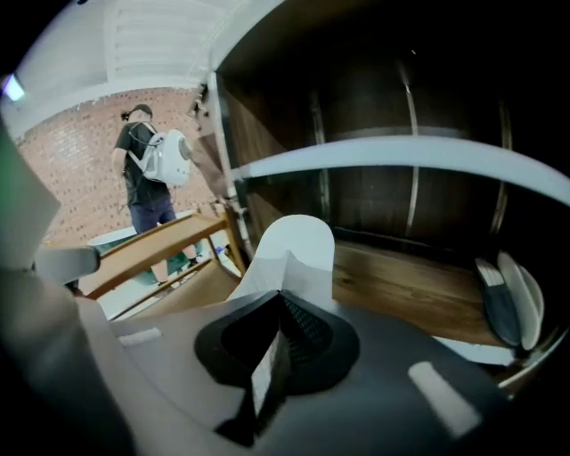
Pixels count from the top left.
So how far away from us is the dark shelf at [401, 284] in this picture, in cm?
26
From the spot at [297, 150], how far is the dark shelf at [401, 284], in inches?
15
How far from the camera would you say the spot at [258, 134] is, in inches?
12
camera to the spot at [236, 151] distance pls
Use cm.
26
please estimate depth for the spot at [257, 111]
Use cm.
29
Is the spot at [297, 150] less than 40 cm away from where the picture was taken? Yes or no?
Yes
